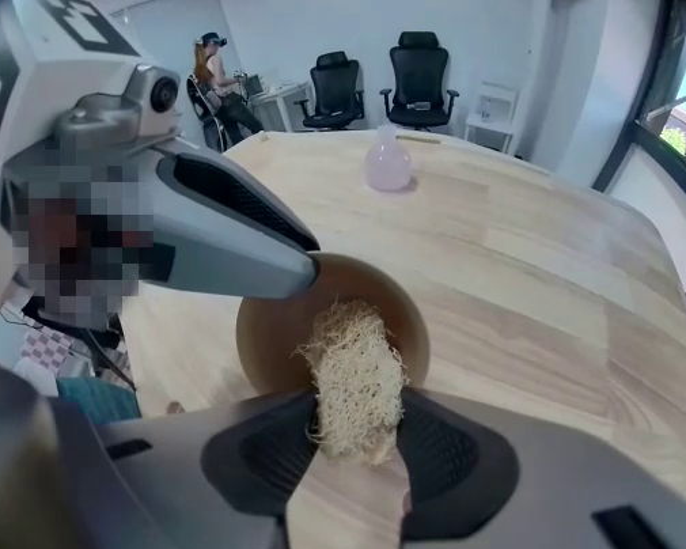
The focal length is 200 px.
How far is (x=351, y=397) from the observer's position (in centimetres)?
9.3

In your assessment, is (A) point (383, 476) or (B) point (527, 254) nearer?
(A) point (383, 476)

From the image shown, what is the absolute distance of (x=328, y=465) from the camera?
13.0 centimetres

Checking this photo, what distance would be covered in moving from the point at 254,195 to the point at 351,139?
51.0 centimetres

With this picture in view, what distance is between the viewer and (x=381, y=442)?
83 mm

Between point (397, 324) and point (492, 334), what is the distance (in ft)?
0.408

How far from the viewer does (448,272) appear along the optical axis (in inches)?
8.43

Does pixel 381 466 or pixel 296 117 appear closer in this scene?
pixel 381 466

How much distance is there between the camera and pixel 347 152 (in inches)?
17.53

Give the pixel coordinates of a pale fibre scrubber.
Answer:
(353,374)

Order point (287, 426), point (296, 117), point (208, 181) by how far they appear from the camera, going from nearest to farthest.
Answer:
point (287, 426) < point (208, 181) < point (296, 117)

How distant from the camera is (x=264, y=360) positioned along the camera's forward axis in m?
0.130

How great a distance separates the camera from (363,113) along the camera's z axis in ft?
6.009

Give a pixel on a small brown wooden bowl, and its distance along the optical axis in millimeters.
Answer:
(268, 341), 131 millimeters

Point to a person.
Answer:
(212, 67)

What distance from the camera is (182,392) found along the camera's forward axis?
7.54 inches

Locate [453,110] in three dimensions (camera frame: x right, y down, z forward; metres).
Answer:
(1.044, -1.649, 1.577)

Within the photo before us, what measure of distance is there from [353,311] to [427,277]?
12.9cm

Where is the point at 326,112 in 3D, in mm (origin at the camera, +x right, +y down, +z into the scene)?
(-204, -1771, 1941)
